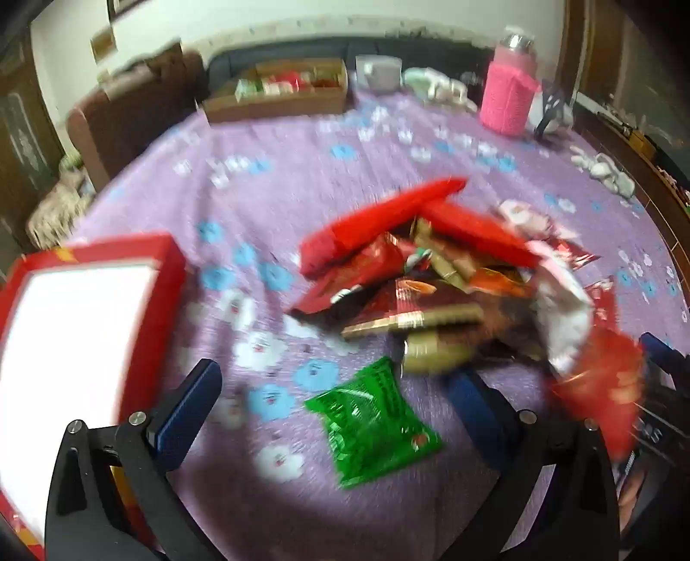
does the spot at pixel [122, 329] sit closer to the lens than the spot at pixel [282, 97] does
yes
If I'm looking through this camera, how far away is the spot at pixel [154, 293]? I need it in centimeters.
11.5 cm.
What is the distance between the camera and the spot at pixel [323, 67]? I need it in centimeters.
The camera is 43.5 cm from the spot at pixel [323, 67].
For my depth test, please say which of the spot at pixel [150, 419] and the spot at pixel [398, 262] is the farther object.
The spot at pixel [398, 262] is the more distant one.
